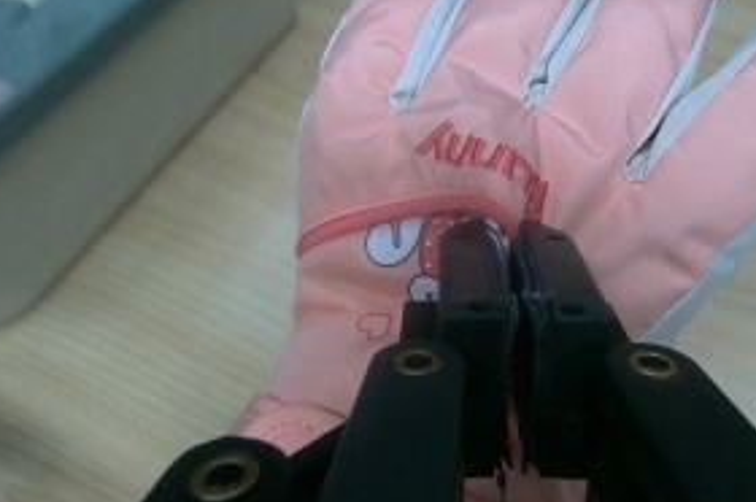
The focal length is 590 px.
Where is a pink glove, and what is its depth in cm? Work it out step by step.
Position in the image: (503, 103)
Opposite edges: (301, 153), (754, 244)
Size in the image = √((754 - 301)² + (244 - 153)²) = 462 px
True size ≈ 9.8 cm
Depth = focal length · true size / size in the image = 590 · 9.8 / 462 = 12.5 cm
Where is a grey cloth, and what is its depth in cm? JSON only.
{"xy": [12, 39], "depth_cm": 29.9}
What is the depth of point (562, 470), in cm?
8.2
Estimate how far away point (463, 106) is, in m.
0.125
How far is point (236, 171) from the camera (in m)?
0.294
